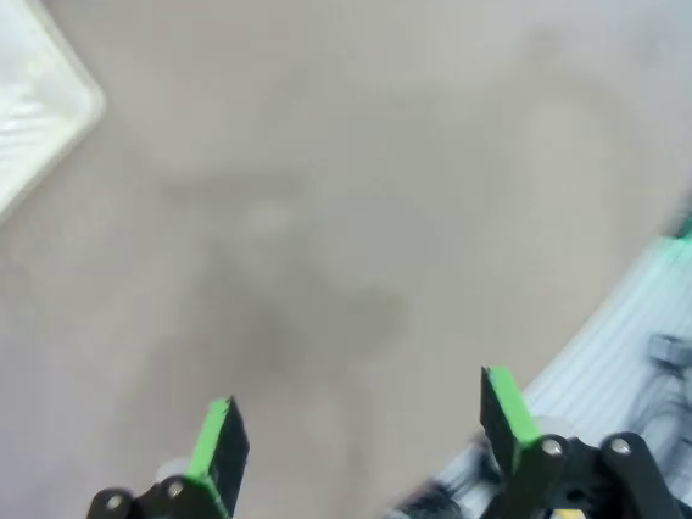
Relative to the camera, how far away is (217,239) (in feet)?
0.86

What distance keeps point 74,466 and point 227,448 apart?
0.21 metres

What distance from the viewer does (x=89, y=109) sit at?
0.23m

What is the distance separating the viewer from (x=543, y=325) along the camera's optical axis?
1.081ft

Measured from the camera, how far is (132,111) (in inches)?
9.50

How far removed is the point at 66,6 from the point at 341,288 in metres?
0.27

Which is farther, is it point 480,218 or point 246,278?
point 480,218

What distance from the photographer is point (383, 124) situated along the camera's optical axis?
28.1 cm

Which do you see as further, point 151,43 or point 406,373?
point 406,373

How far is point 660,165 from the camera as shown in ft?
1.14

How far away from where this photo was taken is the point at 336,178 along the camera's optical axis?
27.7 centimetres

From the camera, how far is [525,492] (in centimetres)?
8.4

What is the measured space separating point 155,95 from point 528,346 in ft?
1.07

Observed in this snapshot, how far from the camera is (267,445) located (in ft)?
0.92

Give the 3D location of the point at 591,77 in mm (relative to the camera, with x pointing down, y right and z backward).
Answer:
(-157, 211, -317)

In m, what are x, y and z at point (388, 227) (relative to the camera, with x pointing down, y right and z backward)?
(-0.021, 0.028, -0.288)

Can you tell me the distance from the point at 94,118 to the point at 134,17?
0.07 meters

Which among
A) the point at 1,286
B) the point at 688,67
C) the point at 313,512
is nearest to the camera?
the point at 1,286

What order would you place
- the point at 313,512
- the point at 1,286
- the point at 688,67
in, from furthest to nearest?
1. the point at 688,67
2. the point at 313,512
3. the point at 1,286

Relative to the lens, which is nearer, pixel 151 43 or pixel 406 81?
pixel 151 43

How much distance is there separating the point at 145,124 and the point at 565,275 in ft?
1.08

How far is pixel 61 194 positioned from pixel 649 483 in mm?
309

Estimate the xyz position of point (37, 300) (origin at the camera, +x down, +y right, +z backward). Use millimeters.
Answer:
(26, -198, -234)
